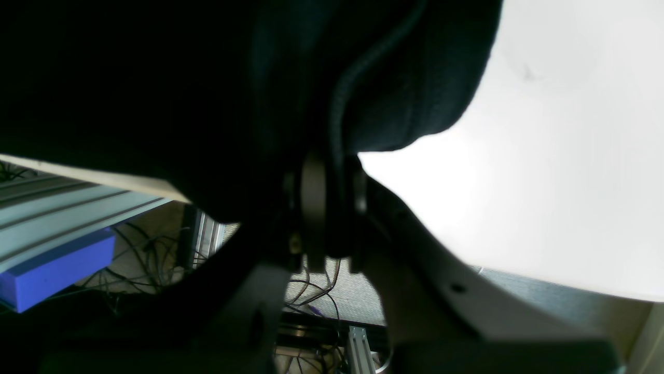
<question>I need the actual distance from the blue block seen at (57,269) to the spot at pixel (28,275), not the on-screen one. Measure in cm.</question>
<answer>Approximately 2.7 cm</answer>
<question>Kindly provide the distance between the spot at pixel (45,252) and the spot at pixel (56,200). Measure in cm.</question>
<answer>Approximately 5.5 cm</answer>
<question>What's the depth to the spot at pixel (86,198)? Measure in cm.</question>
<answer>Approximately 31.6 cm</answer>
